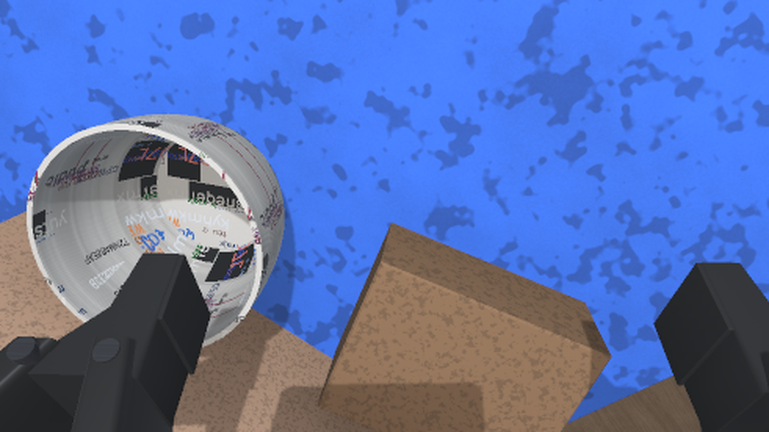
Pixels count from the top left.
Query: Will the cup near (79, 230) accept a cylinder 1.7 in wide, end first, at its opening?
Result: Yep
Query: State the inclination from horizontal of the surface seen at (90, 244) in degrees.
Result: About 84°
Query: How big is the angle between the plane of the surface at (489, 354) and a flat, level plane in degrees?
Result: About 0°
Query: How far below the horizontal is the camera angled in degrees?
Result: About 68°
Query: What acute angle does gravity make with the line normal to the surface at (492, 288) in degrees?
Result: About 90°
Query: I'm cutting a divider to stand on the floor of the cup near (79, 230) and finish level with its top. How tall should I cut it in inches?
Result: About 2.0 in
